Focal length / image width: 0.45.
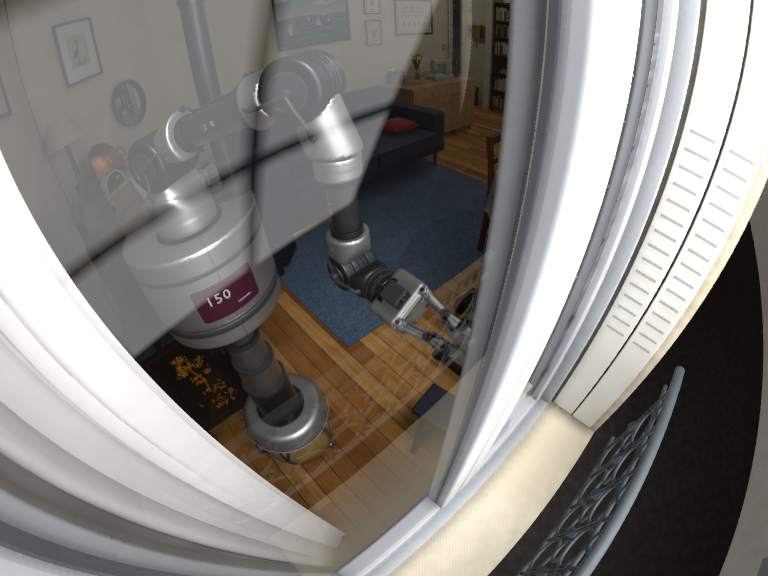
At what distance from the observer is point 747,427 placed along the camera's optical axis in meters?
1.21

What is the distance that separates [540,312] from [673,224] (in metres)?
0.50

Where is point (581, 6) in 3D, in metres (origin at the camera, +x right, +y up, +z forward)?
(0.090, 0.128, 0.104)

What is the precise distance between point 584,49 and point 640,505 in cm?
191.4

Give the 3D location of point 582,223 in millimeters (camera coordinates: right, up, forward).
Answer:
(150, 49, 232)

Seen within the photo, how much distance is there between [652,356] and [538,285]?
716mm

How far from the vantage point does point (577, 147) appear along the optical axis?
0.15m

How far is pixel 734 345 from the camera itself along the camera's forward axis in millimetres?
1662

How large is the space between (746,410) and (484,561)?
87.01 inches

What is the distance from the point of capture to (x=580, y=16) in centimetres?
10.7

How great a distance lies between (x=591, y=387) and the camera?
844 millimetres

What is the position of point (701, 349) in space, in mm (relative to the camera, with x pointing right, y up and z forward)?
(2222, -430, 1700)

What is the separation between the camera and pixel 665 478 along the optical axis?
1.18 m

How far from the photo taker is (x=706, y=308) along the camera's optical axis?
76.83 inches

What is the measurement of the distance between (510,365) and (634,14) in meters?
0.29

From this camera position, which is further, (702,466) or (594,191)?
(702,466)

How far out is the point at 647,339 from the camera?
0.64m

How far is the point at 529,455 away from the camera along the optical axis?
2.957ft

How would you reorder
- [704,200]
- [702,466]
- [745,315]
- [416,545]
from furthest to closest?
[745,315] > [702,466] > [416,545] > [704,200]

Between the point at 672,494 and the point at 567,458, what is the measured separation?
3.511 ft

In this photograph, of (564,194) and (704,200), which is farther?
(704,200)

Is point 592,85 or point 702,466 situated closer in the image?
point 592,85

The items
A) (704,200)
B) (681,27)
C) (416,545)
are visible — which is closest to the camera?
(681,27)
